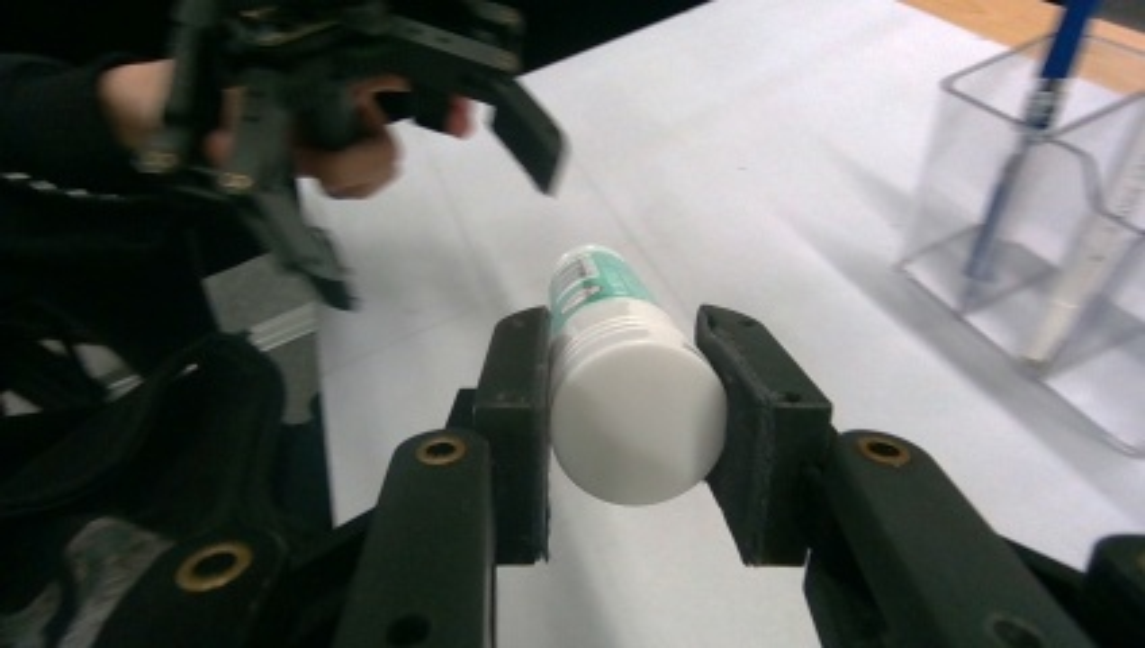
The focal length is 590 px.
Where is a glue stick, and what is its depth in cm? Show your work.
Pixel: (622, 387)
Edge pixels: (552, 375), (714, 375)
Span in pixels = 714 - 552 = 162 px
True span ≈ 2.3 cm
Depth = focal length · true span / span in pixels = 590 · 2.3 / 162 = 8.4 cm
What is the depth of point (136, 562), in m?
0.274
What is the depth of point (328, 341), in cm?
35.6
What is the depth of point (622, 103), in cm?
45.7
